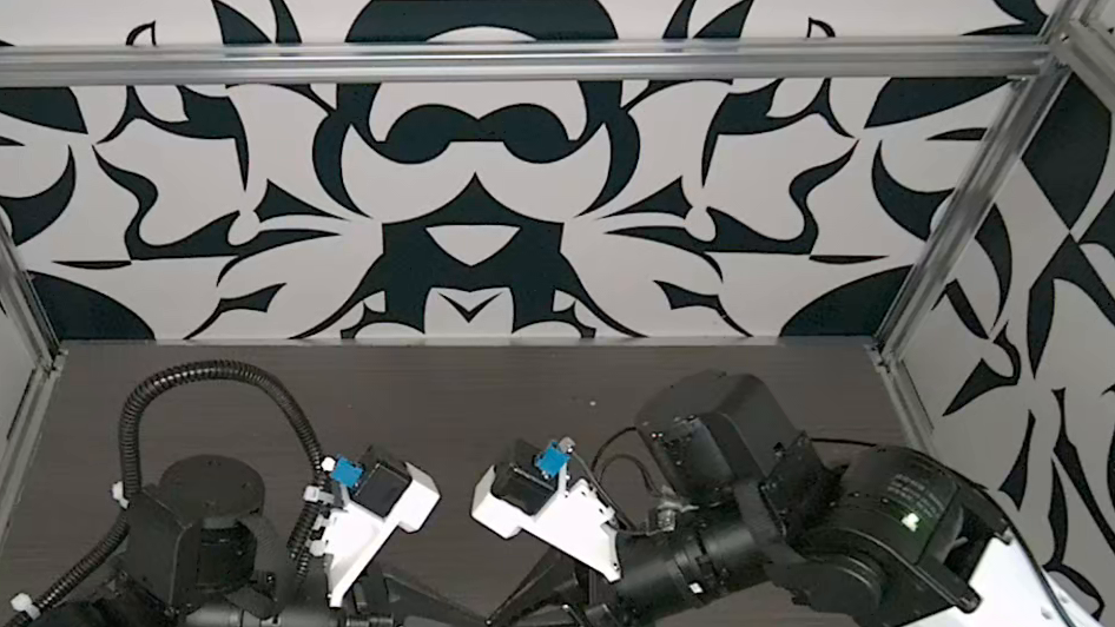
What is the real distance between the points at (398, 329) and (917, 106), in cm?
68.5
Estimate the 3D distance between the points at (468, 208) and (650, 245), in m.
0.250
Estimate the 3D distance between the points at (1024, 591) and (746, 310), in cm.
88.0
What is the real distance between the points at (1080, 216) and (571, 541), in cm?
77.6
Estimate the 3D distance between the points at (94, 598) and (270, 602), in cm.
9.8
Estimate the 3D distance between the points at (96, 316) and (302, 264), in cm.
30.6
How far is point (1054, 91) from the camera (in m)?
0.960
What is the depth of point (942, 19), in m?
0.938
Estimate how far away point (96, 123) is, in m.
1.017
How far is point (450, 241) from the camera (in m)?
1.153
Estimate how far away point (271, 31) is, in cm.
94.7
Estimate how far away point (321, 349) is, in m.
1.242
